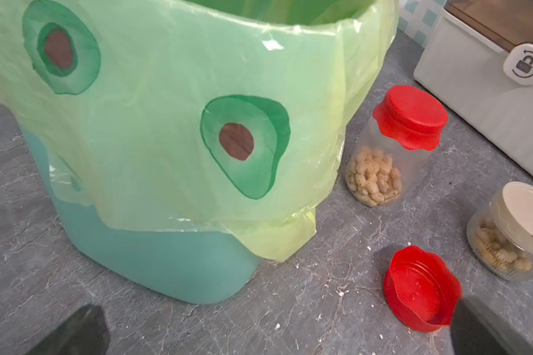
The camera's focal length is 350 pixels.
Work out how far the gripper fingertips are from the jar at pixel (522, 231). The gap is 36.2 centimeters.
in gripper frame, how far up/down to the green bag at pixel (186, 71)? It's 5.1 centimeters up in the gripper's frame.
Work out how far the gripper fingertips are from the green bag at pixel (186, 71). The gap is 8.2 centimeters.
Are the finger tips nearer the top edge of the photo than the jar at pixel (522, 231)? No.
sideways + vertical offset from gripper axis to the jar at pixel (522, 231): You'd move 25.2 centimeters right and 15.6 centimeters down.
